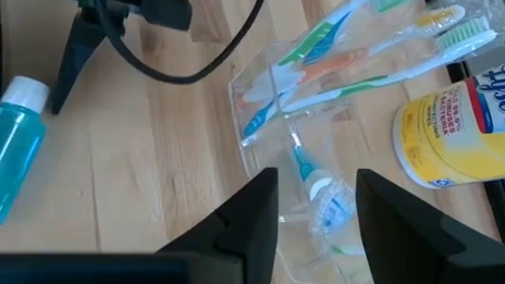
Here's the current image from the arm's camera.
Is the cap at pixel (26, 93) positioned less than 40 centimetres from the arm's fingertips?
yep
